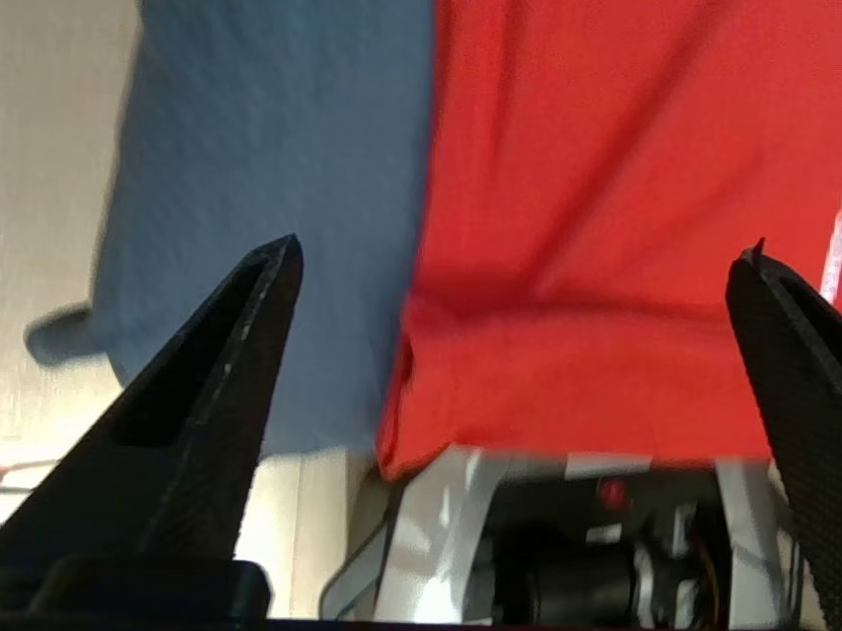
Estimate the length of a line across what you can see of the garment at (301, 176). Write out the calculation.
Physical size ≈ 12.8 cm
Opposite edges: (120, 133), (421, 205)
Size in pixels = √((421 − 120)² + (205 − 133)²) = 309 px
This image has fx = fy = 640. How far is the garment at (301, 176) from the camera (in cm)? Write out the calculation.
Distance from the camera = focal length × physical size ÷ size in pixels = 640 × 12.8 ÷ 309 = 26.5 cm
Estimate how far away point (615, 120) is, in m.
0.264
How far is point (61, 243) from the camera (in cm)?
73.5
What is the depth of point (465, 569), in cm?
65.2
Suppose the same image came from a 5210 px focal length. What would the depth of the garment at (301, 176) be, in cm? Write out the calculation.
Distance from the camera = focal length × physical size ÷ size in pixels = 5210 × 12.8 ÷ 309 = 215.8 cm
